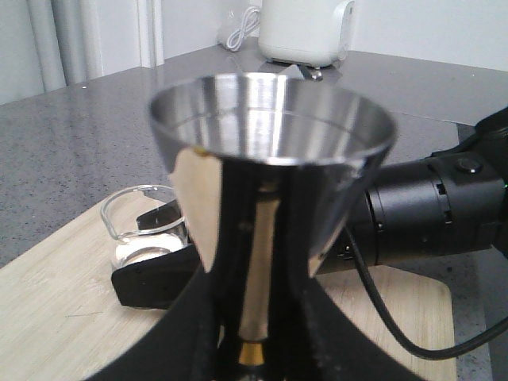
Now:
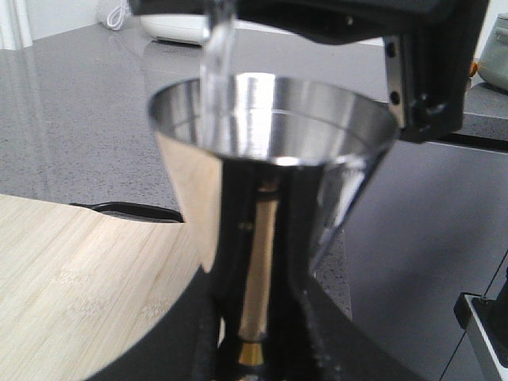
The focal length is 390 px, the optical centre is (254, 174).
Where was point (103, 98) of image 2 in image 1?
hidden
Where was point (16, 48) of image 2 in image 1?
[150, 66]
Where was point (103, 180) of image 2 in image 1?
hidden
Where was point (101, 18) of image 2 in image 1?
[221, 40]
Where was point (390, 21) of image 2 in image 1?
moved
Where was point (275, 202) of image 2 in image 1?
moved
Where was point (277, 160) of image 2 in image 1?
moved
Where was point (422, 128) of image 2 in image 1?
moved
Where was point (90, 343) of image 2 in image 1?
hidden
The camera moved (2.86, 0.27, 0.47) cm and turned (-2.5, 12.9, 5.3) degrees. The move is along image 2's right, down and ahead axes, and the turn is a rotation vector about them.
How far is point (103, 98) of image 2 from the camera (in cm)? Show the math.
Match in image 1: hidden, so can't triangulate
Estimated depth: about 57.2 cm
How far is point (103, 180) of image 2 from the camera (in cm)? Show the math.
Match in image 1: hidden, so can't triangulate
Estimated depth: about 37.7 cm
